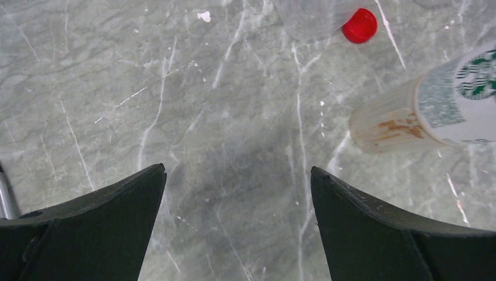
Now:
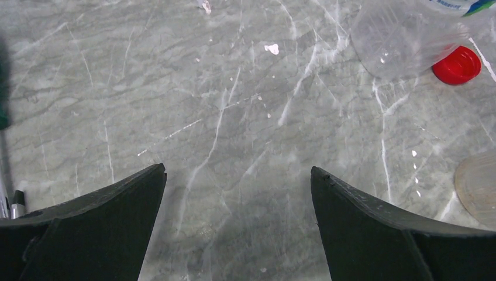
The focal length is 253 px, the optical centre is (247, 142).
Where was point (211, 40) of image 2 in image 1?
[147, 10]
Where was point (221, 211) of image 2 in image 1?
[171, 161]
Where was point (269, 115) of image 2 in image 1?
[204, 79]
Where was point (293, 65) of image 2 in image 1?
[224, 32]
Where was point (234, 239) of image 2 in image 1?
[183, 180]
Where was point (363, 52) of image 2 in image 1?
[285, 17]
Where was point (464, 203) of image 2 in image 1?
[354, 138]
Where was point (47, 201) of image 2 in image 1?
[22, 167]
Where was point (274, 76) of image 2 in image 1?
[207, 44]
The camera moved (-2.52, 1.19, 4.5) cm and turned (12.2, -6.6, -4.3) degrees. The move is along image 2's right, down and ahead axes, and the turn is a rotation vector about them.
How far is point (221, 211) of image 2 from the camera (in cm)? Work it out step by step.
In image 1: (171, 161)
Lens distortion: small
With the camera's turn undone = (171, 161) rotated by (-12.2, 6.6, 4.3) degrees = (196, 211)
Shift in x = 196 - 221 = -25 px
Pixels from centre = 196 - 247 = -51 px
Depth = (focal length * move right - pixels from centre * move ahead) / shift = (253 * (-2.52) - (-51) * 4.5) / (-25) = (-637.56 - (-229.5)) / (-25) = -408.06 / (-25) = 16.3 cm
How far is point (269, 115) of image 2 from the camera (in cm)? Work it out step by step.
In image 1: (204, 79)
Lens distortion: small
With the camera's turn undone = (204, 79) rotated by (-12.2, 6.6, 4.3) degrees = (237, 133)
Shift in x = 237 - 269 = -32 px
Pixels from centre = 237 - 247 = -10 px
Depth = (focal length * move right - pixels from centre * move ahead) / shift = (253 * (-2.52) - (-10) * 4.5) / (-32) = (-637.56 - (-45)) / (-32) = -592.56 / (-32) = 18.5 cm
